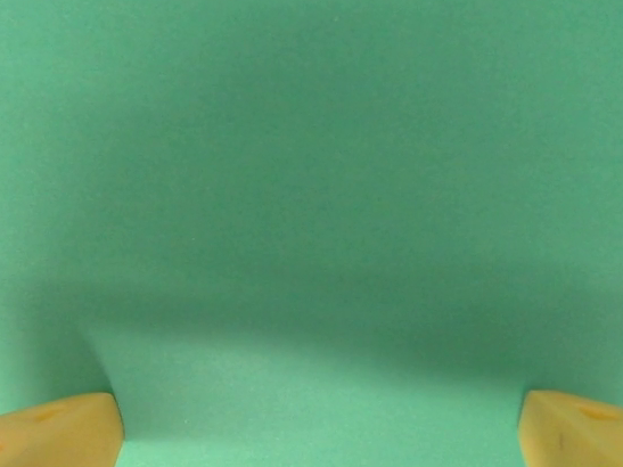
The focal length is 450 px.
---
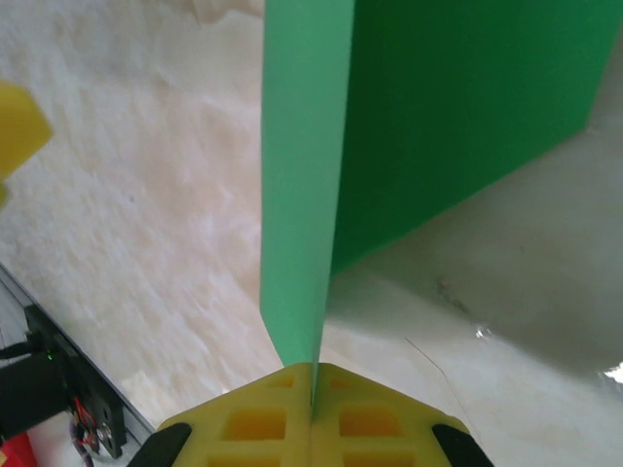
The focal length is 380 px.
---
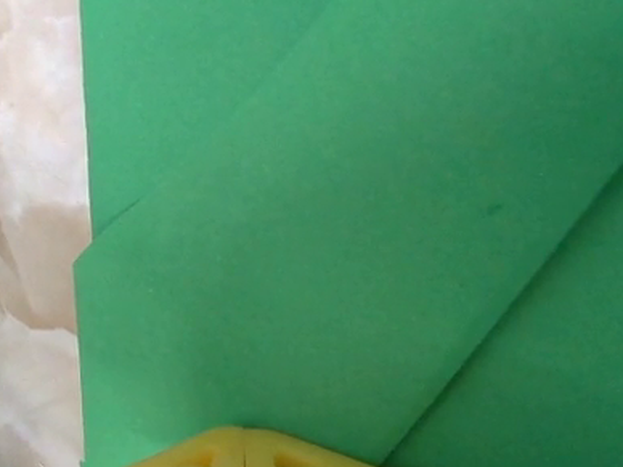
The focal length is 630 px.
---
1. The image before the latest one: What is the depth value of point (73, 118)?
About 0.235 m.
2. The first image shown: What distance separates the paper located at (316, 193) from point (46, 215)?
They're about 0.046 m apart.
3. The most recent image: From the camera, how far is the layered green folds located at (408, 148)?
Approximately 0.066 m.
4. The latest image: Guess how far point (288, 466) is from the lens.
0.080 m.
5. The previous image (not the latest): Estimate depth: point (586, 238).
It's 0.084 m away.
